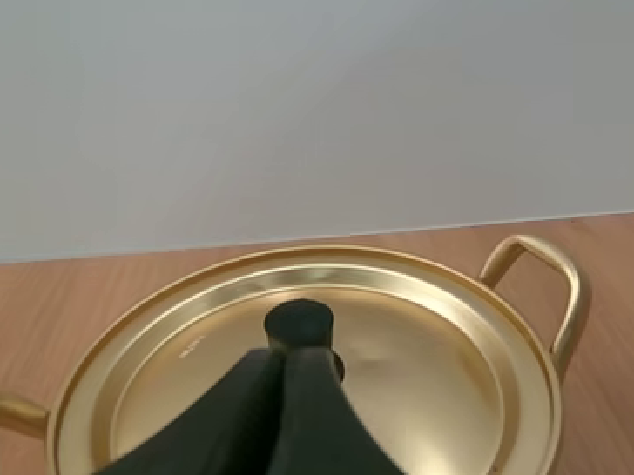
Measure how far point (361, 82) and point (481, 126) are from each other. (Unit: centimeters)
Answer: About 8.1 centimeters
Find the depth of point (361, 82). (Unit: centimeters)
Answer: About 39.4 centimeters
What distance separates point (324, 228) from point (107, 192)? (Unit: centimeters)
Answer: About 13.7 centimeters
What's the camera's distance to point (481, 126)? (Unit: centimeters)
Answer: About 41.3 centimeters
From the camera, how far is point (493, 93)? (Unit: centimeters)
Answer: About 40.1 centimeters
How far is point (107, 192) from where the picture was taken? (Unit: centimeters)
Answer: About 42.3 centimeters
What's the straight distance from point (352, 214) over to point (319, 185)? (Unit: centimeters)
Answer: About 3.1 centimeters
